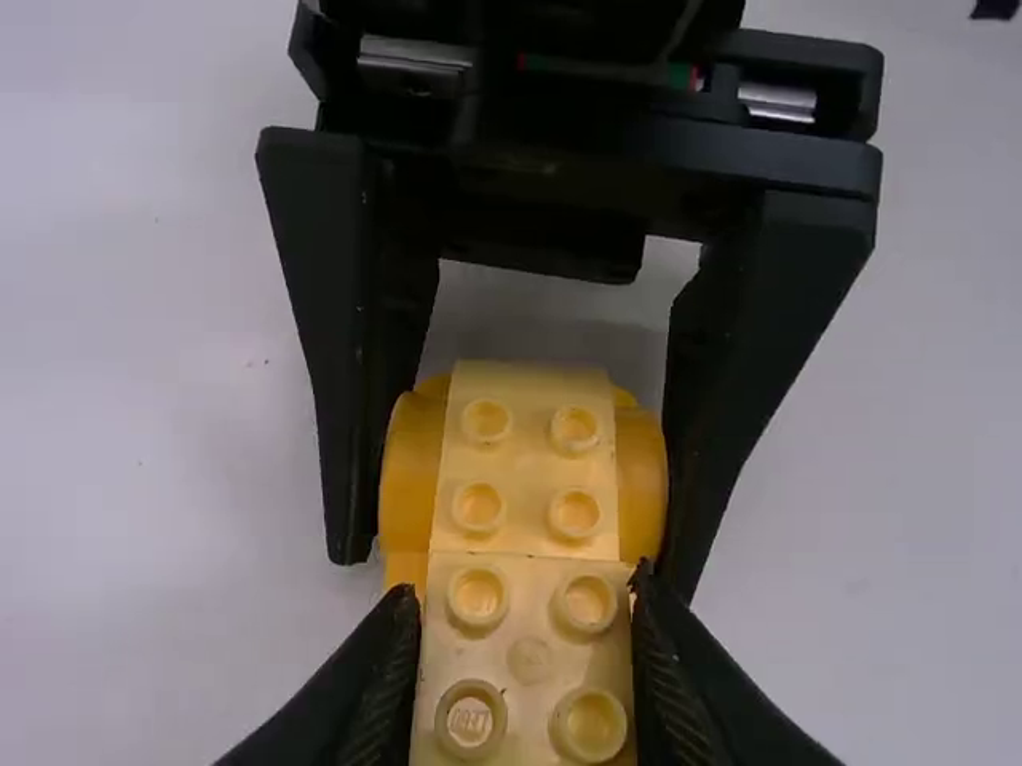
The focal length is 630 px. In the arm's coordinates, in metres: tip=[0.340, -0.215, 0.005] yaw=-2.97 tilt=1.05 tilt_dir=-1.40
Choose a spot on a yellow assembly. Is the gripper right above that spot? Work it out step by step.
Yellow assembly: pixel (637, 479)
Where the gripper would land: (527, 615)
Offset right in the image ≈ 0.020 m
Offset up in the image ≈ 0.024 m
Image right, in the arm's axes = (cos(yaw), sin(yaw)) = (cos(-2.97), sin(-2.97)) = (-0.985, -0.171)
Image up, in the arm's axes = (-sin(yaw), cos(yaw)) = (0.171, -0.985)
Move = offset right * image right + offset up * image up = 0.020 * (-0.985, -0.171) + 0.024 * (0.171, -0.985) = (-0.016, -0.027) m
Goal = tip + move = (0.340, -0.215) + (-0.016, -0.027) = (0.324, -0.242) m
Length of the move = sqrt((-0.016)^2 + (-0.027)^2) = 0.031 m
Lined up (within 0.02 m)? 0.031 >= 0.02, so no
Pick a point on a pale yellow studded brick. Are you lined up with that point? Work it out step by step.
Pale yellow studded brick: pixel (527, 647)
Where the gripper would land: (527, 615)
Offset right in the image ≈ 0.000 m
Offset up in the image ≈ -0.004 m
Image right, in the arm's axes = (cos(yaw), sin(yaw)) = (cos(-2.97), sin(-2.97)) = (-0.985, -0.171)
Image up, in the arm's axes = (-sin(yaw), cos(yaw)) = (0.171, -0.985)
Move = offset right * image right + offset up * image up = 0.000 * (-0.985, -0.171) + (-0.004) * (0.171, -0.985) = (-0.001, 0.004) m
Goal = tip + move = (0.340, -0.215) + (-0.001, 0.004) = (0.339, -0.211) m
Length of the move = sqrt((-0.001)^2 + 0.004^2) = 0.004 m
Lined up (within 0.02 m)? 0.004 < 0.02, so yes
